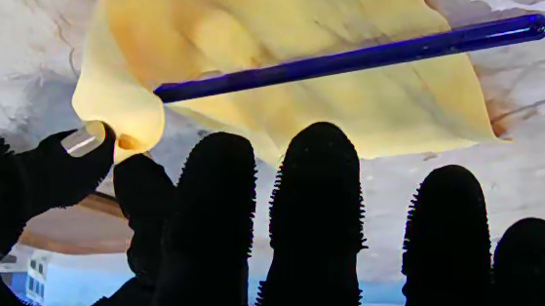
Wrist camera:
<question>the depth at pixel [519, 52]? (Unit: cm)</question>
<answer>Around 15.2cm.</answer>
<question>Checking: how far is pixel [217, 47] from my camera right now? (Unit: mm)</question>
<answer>Around 172mm.</answer>
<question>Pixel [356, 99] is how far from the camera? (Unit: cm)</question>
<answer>Around 19.1cm.</answer>
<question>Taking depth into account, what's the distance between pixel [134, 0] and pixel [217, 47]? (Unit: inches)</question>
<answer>Around 1.2in.</answer>
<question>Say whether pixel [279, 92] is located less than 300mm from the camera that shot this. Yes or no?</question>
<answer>Yes.</answer>
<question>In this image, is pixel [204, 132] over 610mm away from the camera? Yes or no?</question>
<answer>No.</answer>
